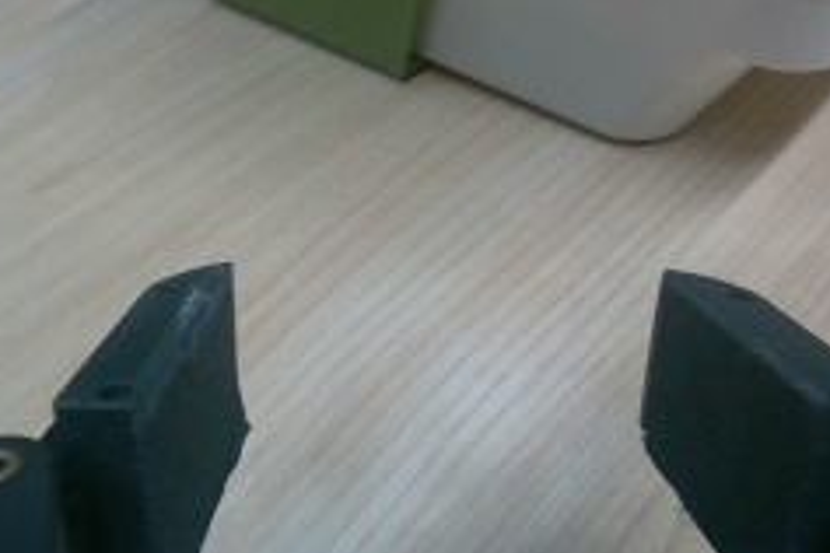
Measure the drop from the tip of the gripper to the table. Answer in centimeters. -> To bring its tips level with the table, the hand must descend 5 centimeters.
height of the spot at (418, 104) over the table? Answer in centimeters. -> Relative to the table, the height of the spot at (418, 104) is 0 centimeters.
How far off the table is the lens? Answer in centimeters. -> The camera is 14 centimeters above the table.
